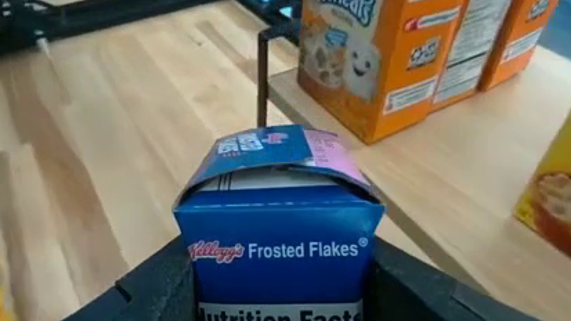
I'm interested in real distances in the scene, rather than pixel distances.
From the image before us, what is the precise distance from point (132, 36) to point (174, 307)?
64.1cm

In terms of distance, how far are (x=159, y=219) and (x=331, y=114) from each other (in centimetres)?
20.3

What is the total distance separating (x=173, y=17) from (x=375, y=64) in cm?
54.7

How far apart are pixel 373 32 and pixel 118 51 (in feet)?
1.594

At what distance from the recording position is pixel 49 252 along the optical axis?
1.176 feet

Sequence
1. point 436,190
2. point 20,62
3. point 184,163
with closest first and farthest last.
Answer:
point 436,190
point 184,163
point 20,62

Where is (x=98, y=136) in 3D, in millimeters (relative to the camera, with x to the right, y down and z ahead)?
(-205, -27, 473)

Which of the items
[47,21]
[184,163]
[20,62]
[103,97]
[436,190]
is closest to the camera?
[436,190]

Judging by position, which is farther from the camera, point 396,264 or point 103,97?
point 103,97

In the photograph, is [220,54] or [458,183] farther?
[220,54]

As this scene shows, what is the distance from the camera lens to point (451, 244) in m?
0.208

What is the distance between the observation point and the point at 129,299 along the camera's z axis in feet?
0.219

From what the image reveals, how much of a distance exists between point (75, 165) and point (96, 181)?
0.118 feet

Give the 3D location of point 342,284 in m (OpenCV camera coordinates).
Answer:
(0.011, 0.024, 0.087)

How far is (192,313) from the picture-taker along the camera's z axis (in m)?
0.087

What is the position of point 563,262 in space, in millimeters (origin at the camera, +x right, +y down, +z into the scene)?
(117, 43, 203)

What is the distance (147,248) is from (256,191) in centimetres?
31.1

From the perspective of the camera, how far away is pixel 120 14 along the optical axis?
66.8cm

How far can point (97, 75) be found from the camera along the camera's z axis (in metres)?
0.563

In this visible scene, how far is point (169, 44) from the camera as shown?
0.629 metres

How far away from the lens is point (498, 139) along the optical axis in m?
0.263

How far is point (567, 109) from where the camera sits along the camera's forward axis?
28.6 centimetres

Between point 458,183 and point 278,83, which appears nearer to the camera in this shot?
point 458,183
